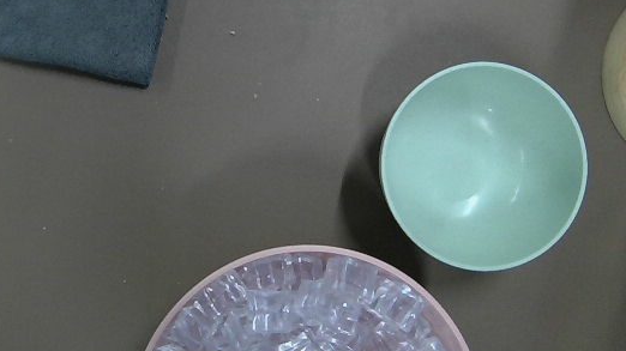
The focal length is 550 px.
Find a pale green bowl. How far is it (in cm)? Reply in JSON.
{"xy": [483, 149], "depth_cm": 40.1}
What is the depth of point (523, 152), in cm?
39.0
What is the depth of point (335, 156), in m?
0.409
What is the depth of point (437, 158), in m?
0.402
